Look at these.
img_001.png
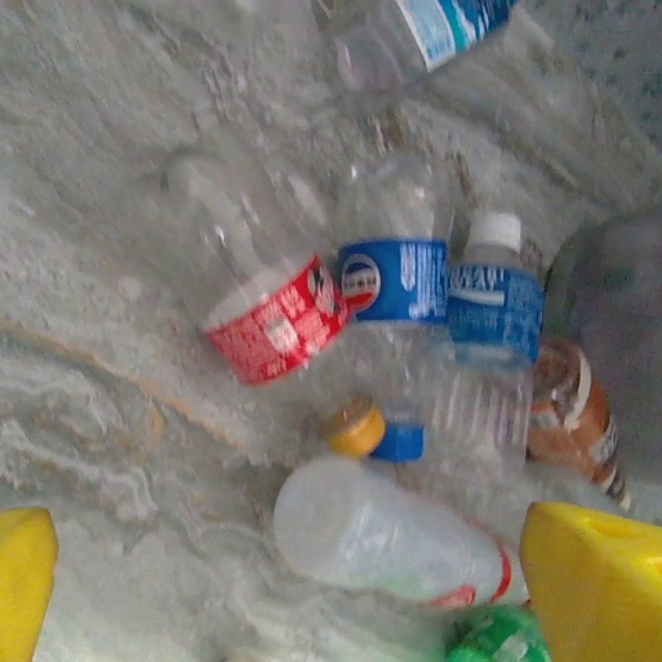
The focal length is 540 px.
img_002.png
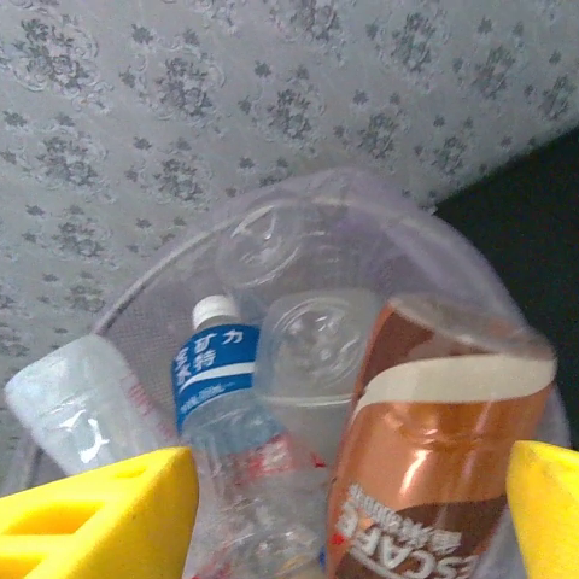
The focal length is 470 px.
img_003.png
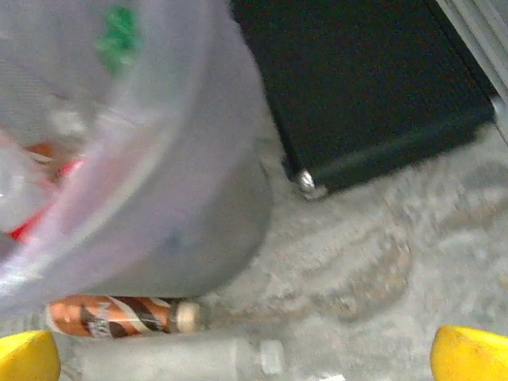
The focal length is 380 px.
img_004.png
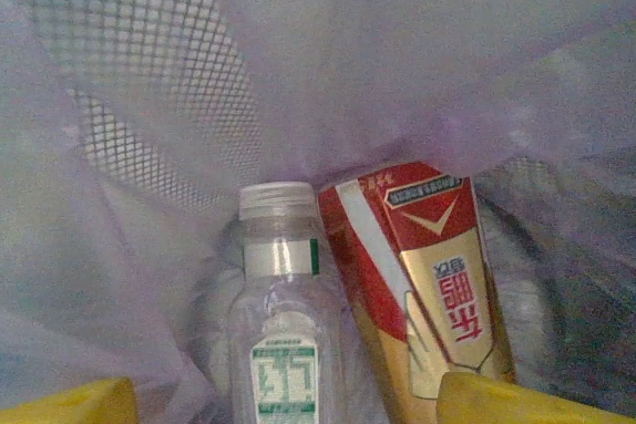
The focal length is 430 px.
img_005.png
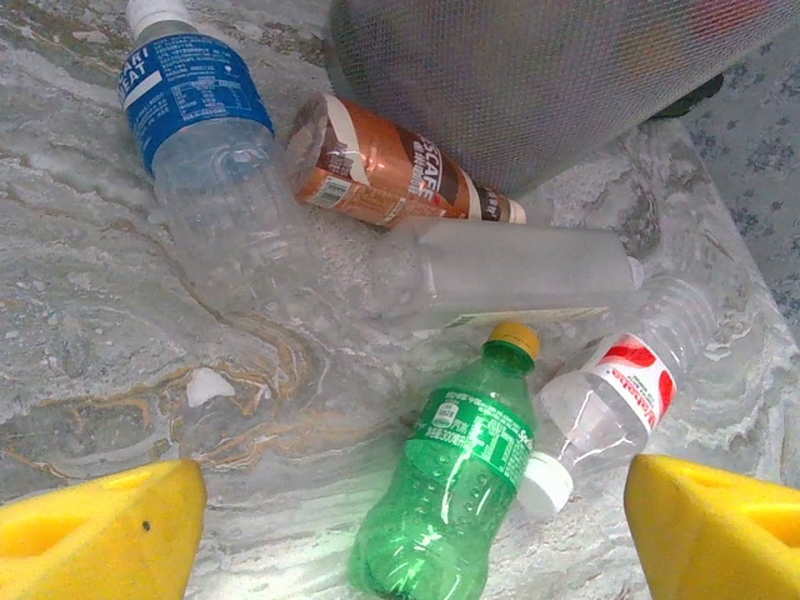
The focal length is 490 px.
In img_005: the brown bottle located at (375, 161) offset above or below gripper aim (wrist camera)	up: 2.7 cm
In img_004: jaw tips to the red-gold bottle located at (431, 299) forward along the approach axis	8.8 cm
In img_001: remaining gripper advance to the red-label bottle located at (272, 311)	13.0 cm
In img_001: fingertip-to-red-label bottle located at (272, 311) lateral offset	left: 0.5 cm
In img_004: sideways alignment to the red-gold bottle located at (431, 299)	right: 6.4 cm
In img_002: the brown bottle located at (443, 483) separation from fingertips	4.4 cm
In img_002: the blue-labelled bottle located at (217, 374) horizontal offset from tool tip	left: 6.7 cm
